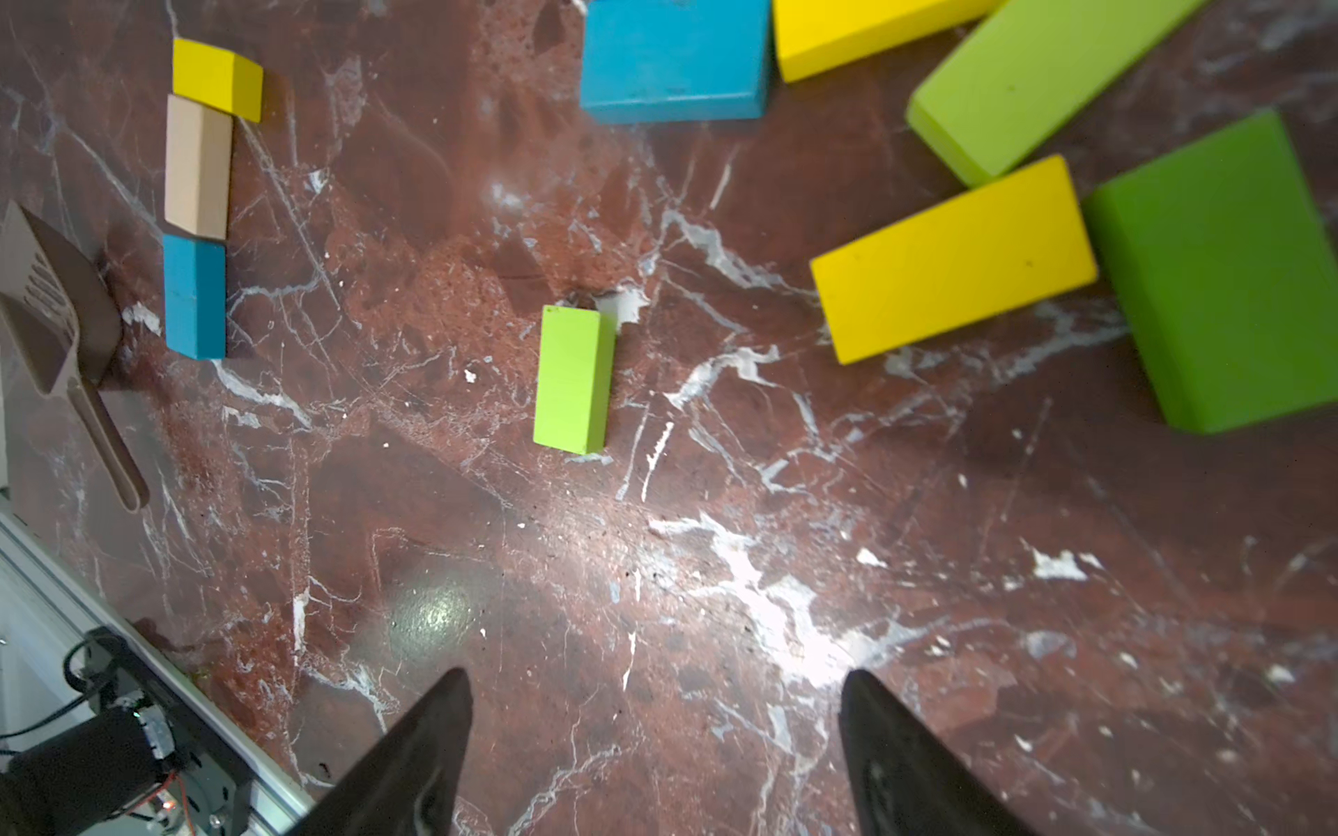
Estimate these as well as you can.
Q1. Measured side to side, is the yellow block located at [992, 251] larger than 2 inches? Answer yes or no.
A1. No.

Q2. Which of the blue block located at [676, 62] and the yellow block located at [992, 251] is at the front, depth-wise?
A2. The yellow block, it seems.

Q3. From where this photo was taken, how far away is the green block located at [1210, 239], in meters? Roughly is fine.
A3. Looks like 0.11 meters.

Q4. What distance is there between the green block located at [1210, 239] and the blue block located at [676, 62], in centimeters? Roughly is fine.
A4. Best guess: 14 centimeters.

